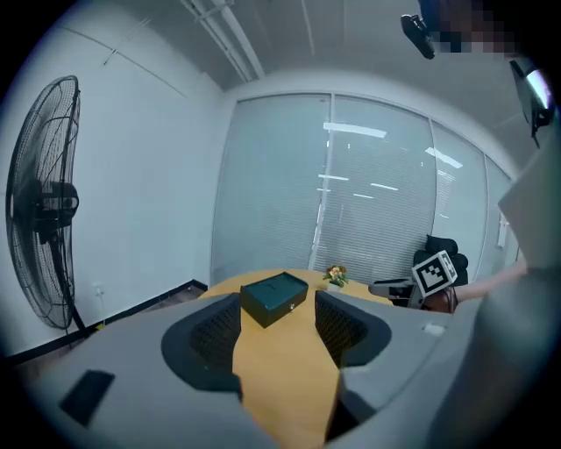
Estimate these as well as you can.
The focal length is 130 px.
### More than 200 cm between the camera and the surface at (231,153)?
no

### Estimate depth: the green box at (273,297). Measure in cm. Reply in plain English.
The estimated depth of the green box at (273,297) from the camera is 42.2 cm.

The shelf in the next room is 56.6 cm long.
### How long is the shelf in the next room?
56.6 cm

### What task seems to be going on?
Reaching for a box with a gripper

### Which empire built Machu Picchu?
Machu Picchu was built by the Inca Empire.

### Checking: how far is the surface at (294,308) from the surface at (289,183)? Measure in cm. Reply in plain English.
The actual distance between the surface at (294,308) and the surface at (289,183) is close to 99.6 cm.

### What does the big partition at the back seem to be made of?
Glass panels

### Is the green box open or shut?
The green box is shut.

